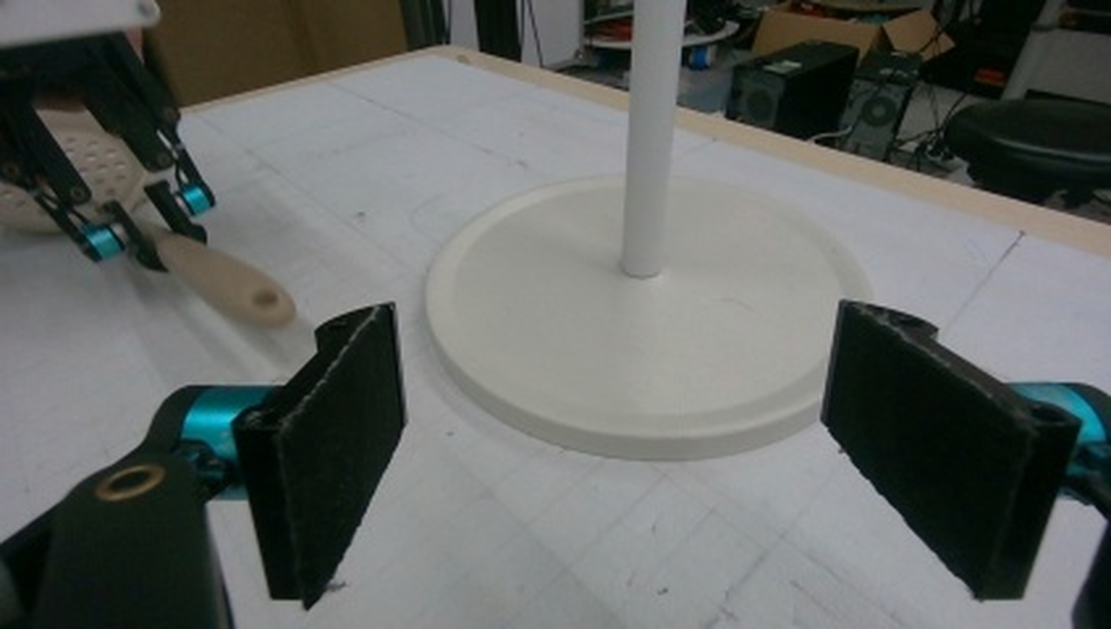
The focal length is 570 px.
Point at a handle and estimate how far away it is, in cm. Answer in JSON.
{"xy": [237, 289], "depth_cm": 23.9}
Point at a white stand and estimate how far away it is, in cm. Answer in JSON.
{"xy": [661, 368], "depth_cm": 21.6}
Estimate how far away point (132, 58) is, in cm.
26.3
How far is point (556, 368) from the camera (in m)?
0.220
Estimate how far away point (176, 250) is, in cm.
26.9
